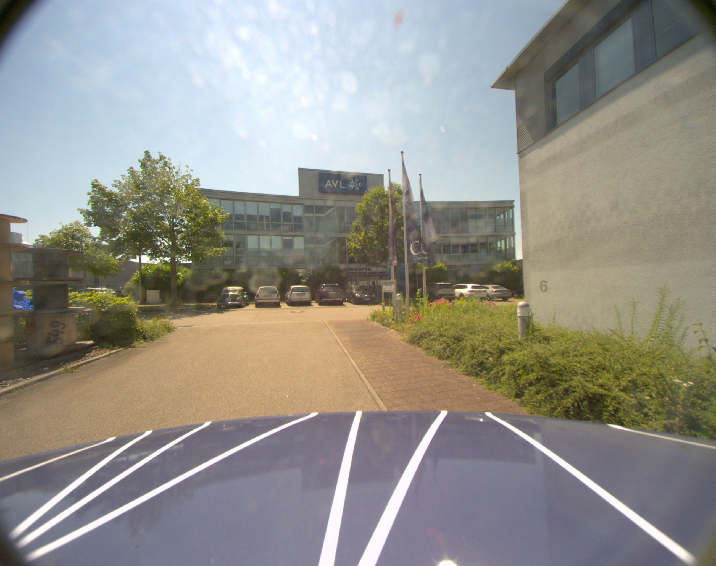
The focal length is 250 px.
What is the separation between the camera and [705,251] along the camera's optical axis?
4834 millimetres

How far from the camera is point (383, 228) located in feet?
70.3

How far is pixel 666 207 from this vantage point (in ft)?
17.5

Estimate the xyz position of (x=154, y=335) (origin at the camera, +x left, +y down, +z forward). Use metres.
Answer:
(6.25, 1.52, 7.67)

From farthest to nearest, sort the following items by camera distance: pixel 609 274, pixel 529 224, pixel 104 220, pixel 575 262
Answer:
pixel 104 220 > pixel 529 224 > pixel 575 262 > pixel 609 274

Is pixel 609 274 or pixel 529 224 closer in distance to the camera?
pixel 609 274

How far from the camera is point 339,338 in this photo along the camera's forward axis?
783cm

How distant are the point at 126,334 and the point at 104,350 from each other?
0.59 metres

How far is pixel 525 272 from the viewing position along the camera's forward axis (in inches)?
354

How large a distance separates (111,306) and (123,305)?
0.80 feet

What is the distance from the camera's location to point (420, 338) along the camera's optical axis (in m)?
6.04

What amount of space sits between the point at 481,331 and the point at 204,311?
16.3 meters

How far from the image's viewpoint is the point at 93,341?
6.62 metres

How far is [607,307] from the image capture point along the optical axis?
6.52 metres

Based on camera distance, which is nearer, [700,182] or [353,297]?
[700,182]

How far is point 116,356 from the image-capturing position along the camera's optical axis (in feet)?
20.0

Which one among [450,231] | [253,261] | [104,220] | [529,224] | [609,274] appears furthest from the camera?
[450,231]

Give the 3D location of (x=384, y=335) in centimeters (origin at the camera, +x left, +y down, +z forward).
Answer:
(-82, 160, 812)

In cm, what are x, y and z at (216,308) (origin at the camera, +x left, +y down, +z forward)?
(1026, 161, 1804)

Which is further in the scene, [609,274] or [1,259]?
[609,274]

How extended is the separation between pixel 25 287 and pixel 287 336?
5686 millimetres

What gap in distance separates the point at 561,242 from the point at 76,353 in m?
13.0

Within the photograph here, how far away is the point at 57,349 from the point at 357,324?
8.28m
